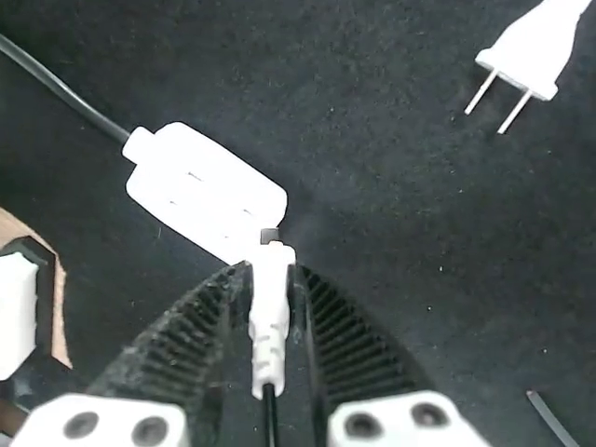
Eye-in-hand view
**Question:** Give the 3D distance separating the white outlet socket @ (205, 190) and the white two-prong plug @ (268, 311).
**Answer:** Approximately 0.048 meters.

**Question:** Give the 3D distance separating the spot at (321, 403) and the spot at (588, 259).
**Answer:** Approximately 0.135 meters.

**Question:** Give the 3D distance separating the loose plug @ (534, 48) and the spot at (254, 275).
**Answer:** Approximately 0.104 meters.

